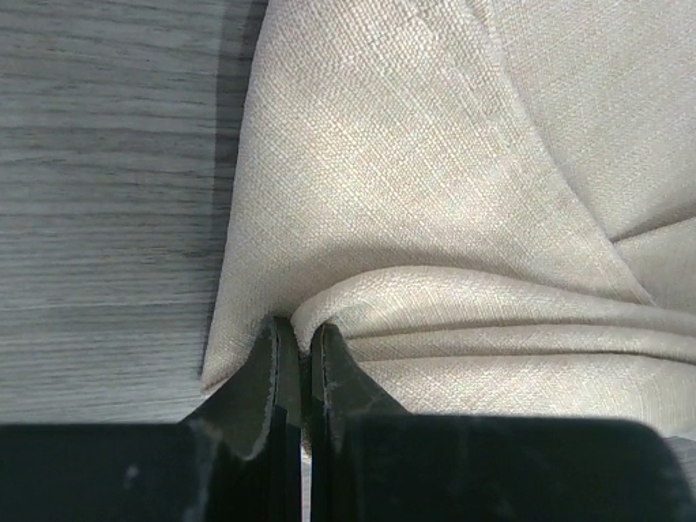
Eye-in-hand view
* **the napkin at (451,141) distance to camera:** 144 mm
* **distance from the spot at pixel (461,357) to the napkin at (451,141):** 66 mm
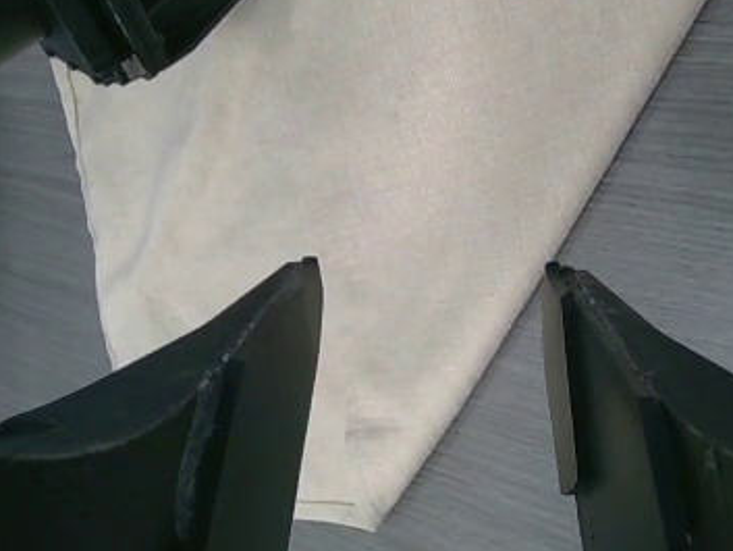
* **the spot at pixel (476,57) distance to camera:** 313 mm
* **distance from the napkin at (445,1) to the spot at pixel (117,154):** 227 mm
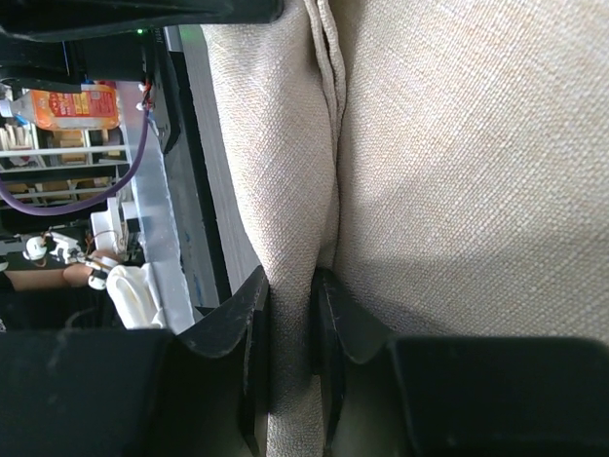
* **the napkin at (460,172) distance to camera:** 88 mm
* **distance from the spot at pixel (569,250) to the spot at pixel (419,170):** 40 mm
